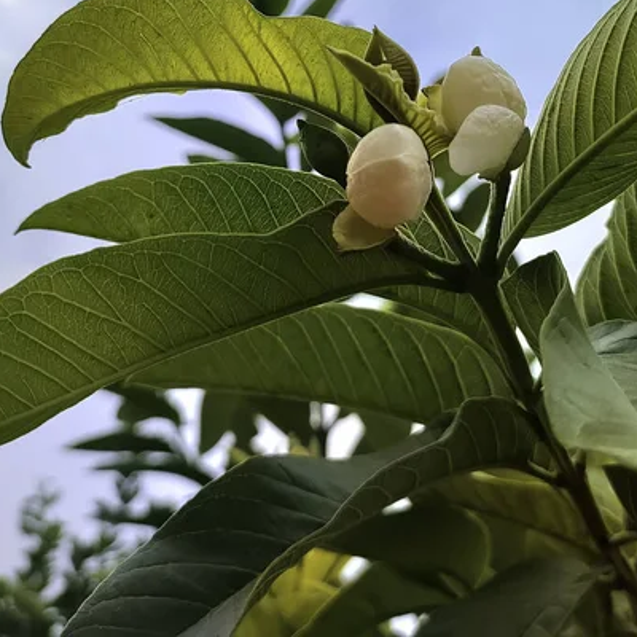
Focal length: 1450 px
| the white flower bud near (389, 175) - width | 1.1 cm. |
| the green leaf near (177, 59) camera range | 21.7 cm. |
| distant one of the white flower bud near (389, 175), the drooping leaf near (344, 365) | The drooping leaf. |
